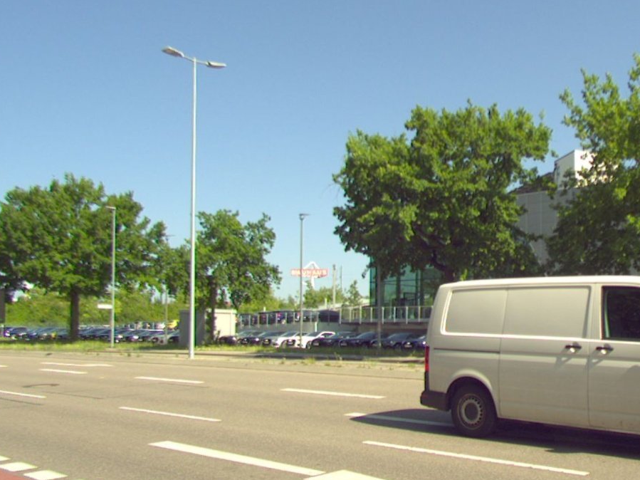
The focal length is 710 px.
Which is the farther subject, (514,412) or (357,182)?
(357,182)

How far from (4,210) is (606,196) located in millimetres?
53475

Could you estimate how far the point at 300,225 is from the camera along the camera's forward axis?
45.4 meters

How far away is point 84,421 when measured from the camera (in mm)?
11570

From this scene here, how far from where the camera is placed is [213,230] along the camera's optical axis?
46997 millimetres

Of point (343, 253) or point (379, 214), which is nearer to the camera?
point (379, 214)

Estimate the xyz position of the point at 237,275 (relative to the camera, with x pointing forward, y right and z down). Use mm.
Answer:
(46622, -5046, 2288)

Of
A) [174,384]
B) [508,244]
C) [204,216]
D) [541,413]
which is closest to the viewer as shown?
[541,413]

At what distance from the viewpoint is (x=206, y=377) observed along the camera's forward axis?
65.4 ft

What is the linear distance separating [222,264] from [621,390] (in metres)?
39.9

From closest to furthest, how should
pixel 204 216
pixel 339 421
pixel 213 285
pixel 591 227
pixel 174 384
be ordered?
pixel 339 421 < pixel 174 384 < pixel 591 227 < pixel 213 285 < pixel 204 216

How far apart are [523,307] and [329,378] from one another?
1095 centimetres

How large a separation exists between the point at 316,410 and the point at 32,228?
175 feet

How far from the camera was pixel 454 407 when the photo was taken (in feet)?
28.0

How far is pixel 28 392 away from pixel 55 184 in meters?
51.9

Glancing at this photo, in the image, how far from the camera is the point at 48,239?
59007mm

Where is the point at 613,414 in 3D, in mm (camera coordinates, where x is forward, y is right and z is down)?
(6927, 3051, 1752)

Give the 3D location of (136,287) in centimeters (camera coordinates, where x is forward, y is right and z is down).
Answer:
(6344, -1511, 405)

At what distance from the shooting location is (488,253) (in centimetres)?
3035

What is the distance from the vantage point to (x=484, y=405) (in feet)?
26.9

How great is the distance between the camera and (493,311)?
832 cm

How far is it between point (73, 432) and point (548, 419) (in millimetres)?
6597

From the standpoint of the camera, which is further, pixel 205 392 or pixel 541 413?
pixel 205 392
